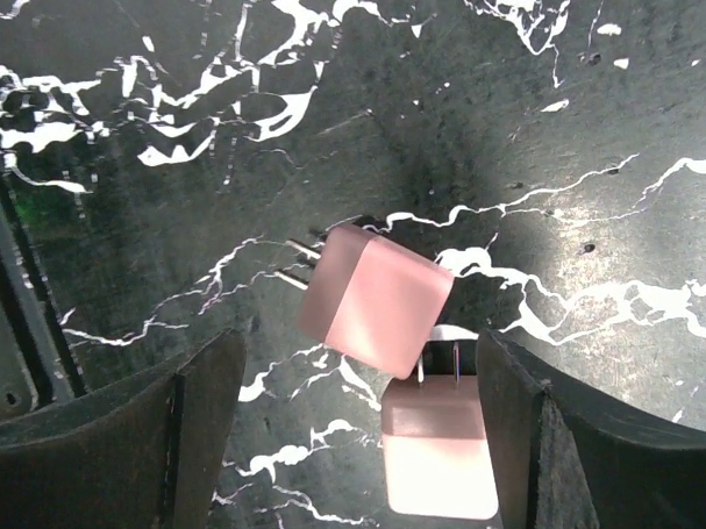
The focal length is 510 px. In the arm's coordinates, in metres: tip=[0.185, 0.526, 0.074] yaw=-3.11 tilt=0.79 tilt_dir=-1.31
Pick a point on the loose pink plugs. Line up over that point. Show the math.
Loose pink plugs: pixel (376, 300)
Where the gripper would land: (372, 326)
Offset right in the picture ≈ 0.001 m
Offset up in the picture ≈ 0.009 m
Picture right, in the arm's axes = (cos(yaw), sin(yaw)) = (cos(-3.11), sin(-3.11)) = (-1.000, -0.032)
Picture up, in the arm's axes = (-sin(yaw), cos(yaw)) = (0.032, -1.000)
Move = offset right × picture right + offset up × picture up = 0.001 × (-1.000, -0.032) + 0.009 × (0.032, -1.000) = (-0.001, -0.009) m
Goal = tip + move = (0.185, 0.526) + (-0.001, -0.009) = (0.184, 0.517) m
Distance to move = √((-0.001)² + (-0.009)²) = 0.009 m
Lined up before the move (within 0.02 m)? 0.009 < 0.02, so yes
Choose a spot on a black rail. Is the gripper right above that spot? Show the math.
Black rail: pixel (11, 272)
Where the gripper would land: (372, 326)
Offset right in the picture ≈ -0.180 m
Offset up in the picture ≈ 0.014 m
Picture right, in the arm's axes = (cos(yaw), sin(yaw)) = (cos(-3.11), sin(-3.11)) = (-1.000, -0.032)
Picture up, in the arm's axes = (-sin(yaw), cos(yaw)) = (0.032, -1.000)
Move = offset right × picture right + offset up × picture up = -0.180 × (-1.000, -0.032) + 0.014 × (0.032, -1.000) = (0.180, -0.008) m
Goal = tip + move = (0.185, 0.526) + (0.180, -0.008) = (0.365, 0.518) m
Distance to move = √(0.180² + (-0.008)²) = 0.180 m
Lined up (within 0.02 m)? 0.180 ≥ 0.02, so no
